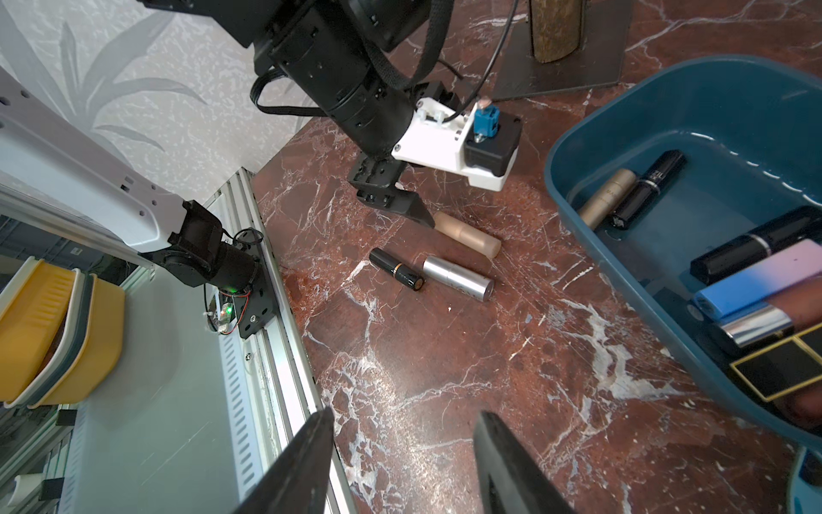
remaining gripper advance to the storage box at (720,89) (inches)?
Still 8.1 inches.
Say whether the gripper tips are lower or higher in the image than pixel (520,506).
In the image, the gripper tips appear higher than pixel (520,506).
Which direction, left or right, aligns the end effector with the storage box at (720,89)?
Right for the storage box at (720,89).
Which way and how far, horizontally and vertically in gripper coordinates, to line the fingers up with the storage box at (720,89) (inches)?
Go 10.1 inches to the right and 3.9 inches up.
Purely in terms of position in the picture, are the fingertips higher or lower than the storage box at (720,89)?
In the picture, the fingertips appear lower than the storage box at (720,89).
